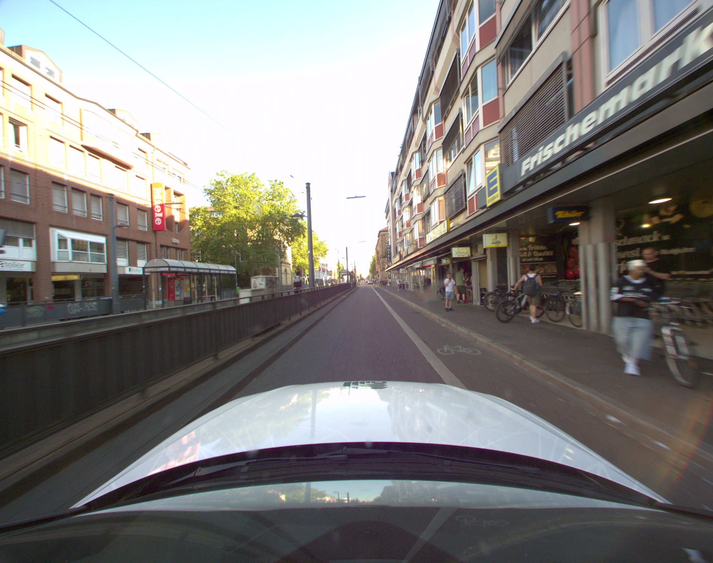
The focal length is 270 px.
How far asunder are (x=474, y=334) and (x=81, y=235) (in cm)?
2916

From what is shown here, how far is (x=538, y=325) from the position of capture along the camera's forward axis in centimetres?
710

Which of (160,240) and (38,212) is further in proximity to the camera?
(160,240)

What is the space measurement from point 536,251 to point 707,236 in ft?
15.8

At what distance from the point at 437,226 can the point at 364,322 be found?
785cm

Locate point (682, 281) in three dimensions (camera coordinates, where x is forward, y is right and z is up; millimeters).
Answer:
(6333, 7617, -33)

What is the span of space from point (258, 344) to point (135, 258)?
2887 cm

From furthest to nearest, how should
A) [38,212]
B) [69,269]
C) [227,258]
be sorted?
[227,258]
[69,269]
[38,212]

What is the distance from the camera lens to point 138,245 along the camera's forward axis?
26.8 metres

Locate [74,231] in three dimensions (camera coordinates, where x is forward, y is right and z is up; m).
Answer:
(20.85, -22.42, 3.74)

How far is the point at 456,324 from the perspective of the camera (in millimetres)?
8286

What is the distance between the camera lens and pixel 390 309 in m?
13.4

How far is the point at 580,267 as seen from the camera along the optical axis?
6.43 metres

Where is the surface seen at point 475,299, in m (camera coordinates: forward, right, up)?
(12.87, 5.50, -0.92)

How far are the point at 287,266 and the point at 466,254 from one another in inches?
2190

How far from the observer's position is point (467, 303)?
42.3 feet

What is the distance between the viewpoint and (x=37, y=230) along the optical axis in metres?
18.4

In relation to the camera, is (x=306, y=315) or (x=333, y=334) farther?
(x=306, y=315)

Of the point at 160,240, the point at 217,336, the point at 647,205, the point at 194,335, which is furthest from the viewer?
the point at 160,240

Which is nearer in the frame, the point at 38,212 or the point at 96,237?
the point at 38,212

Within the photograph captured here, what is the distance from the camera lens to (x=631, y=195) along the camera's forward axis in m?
6.02

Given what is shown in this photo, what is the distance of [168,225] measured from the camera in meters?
31.2

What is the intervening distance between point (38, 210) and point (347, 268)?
31.5 metres
